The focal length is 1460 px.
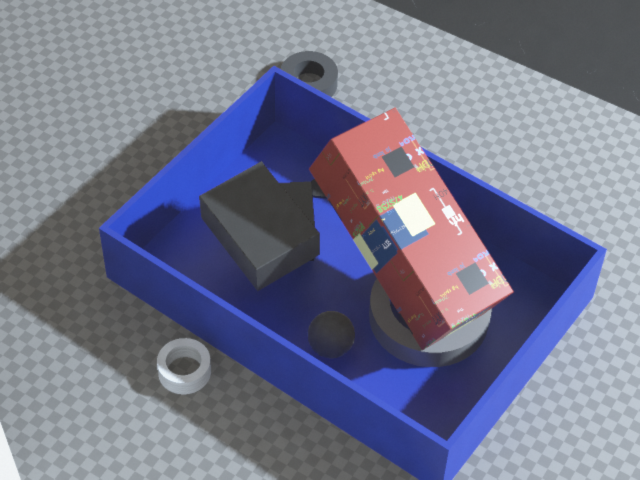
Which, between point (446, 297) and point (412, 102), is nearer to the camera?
point (446, 297)

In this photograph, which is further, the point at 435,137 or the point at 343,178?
the point at 435,137

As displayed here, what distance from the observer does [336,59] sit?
156.5 cm

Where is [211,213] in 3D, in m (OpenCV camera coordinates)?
(-0.098, -0.024, 1.313)

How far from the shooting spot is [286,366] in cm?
127.0

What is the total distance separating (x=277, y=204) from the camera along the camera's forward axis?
4.314ft

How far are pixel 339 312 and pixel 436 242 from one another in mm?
143

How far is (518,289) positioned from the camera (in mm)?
1378

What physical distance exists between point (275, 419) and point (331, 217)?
233 mm

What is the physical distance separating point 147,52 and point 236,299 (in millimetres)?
344

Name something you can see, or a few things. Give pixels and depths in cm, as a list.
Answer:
- ball (331, 334): 129.5 cm

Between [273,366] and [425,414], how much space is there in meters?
0.141

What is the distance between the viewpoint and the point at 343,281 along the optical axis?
4.526 ft

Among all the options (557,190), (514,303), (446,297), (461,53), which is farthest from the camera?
(461,53)

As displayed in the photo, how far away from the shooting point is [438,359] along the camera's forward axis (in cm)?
131.3

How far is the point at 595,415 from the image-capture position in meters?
1.298

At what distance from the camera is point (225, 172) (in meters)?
1.460

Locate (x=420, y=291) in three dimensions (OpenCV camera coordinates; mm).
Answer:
(86, 44, 1253)
